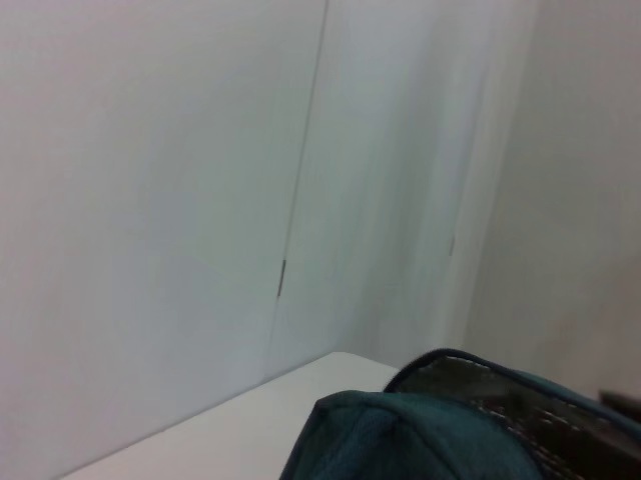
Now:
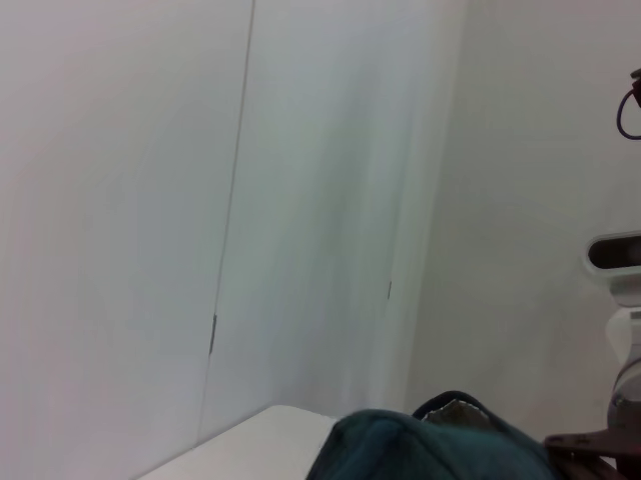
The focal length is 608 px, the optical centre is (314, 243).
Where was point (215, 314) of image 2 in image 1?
[285, 259]
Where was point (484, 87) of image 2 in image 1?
[564, 40]
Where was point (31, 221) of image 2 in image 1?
[122, 158]
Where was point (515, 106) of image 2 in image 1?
[596, 62]
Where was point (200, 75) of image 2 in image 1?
[281, 19]
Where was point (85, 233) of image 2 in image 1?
[170, 172]
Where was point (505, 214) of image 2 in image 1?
[578, 176]
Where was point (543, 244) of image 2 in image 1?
[616, 208]
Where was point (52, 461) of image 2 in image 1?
[134, 386]
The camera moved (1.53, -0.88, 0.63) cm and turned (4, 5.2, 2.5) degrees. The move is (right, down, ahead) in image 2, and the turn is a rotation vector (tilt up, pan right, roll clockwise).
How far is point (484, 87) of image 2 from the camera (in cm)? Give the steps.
In image 1: (564, 40)
Lens distortion: small
Corrected for the turn = (564, 40) rotated by (-4, -5.2, -2.5) degrees = (490, 83)
Shift in x = 490 - 484 = 6 px, too small to triangulate
Depth: about 162.9 cm
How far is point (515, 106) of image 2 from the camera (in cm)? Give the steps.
In image 1: (596, 62)
Lens distortion: small
Corrected for the turn = (596, 62) rotated by (-4, -5.2, -2.5) degrees = (520, 103)
Shift in x = 520 - 515 = 5 px, too small to triangulate
Depth: about 159.8 cm
